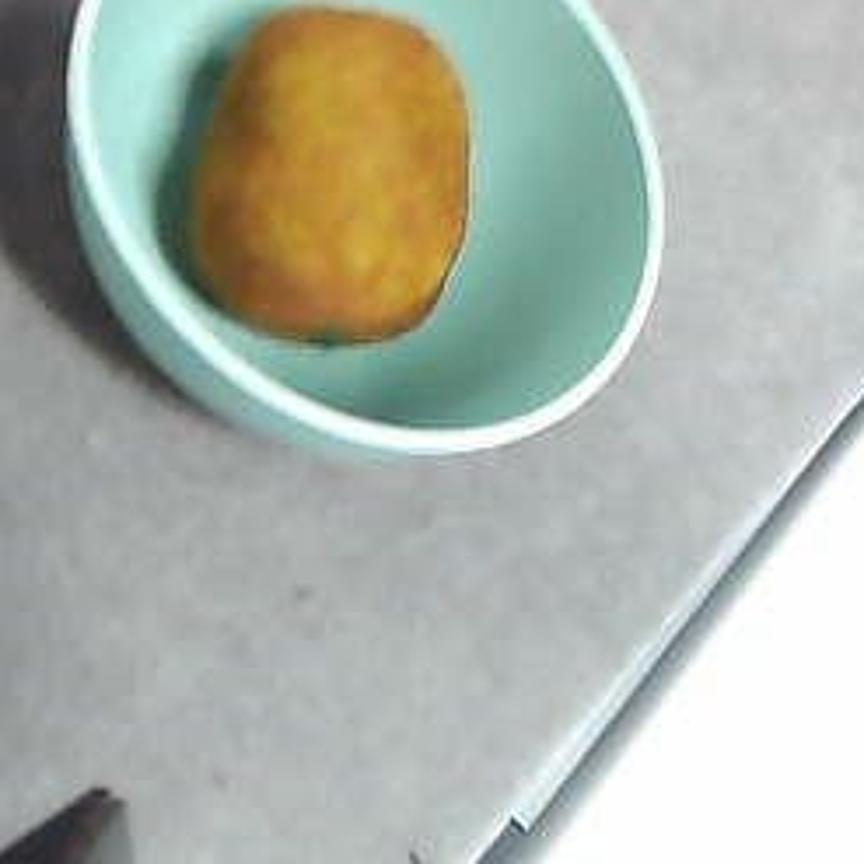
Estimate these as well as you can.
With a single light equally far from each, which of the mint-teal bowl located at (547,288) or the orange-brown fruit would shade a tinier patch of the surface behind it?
The orange-brown fruit.
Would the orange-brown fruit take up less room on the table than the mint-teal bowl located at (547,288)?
Yes.
